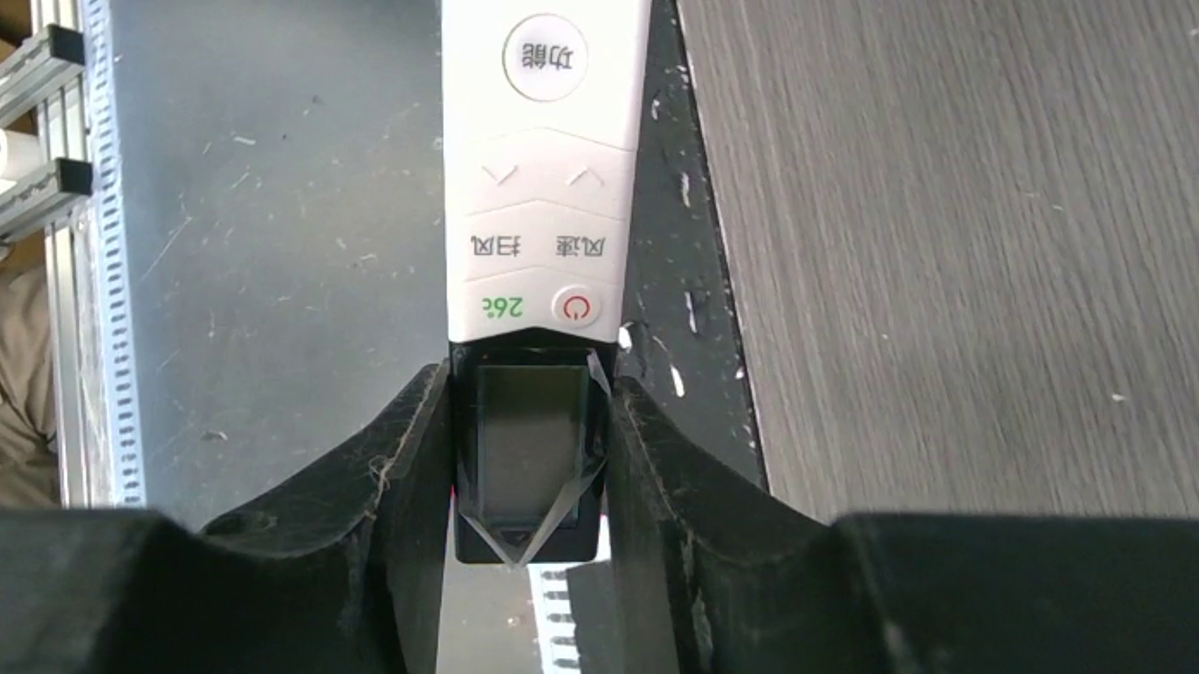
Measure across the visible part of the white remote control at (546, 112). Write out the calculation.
Physical size: about 2.8 cm
Edge pixels: (444, 112), (639, 112)
Size in pixels = 639 - 444 = 195 px
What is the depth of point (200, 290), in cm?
52.8
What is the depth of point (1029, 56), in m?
0.276
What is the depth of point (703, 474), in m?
0.090
